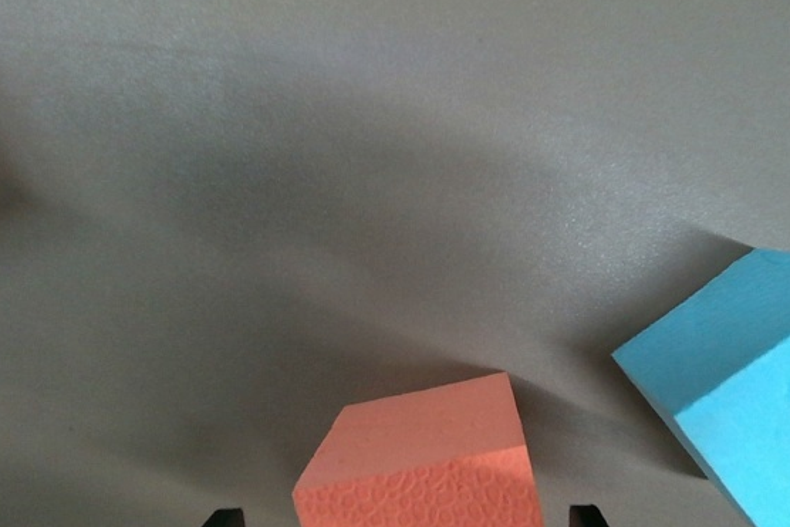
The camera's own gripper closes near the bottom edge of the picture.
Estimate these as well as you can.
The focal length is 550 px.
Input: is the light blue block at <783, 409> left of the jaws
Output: nope
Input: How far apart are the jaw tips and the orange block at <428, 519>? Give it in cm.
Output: 3.2 cm
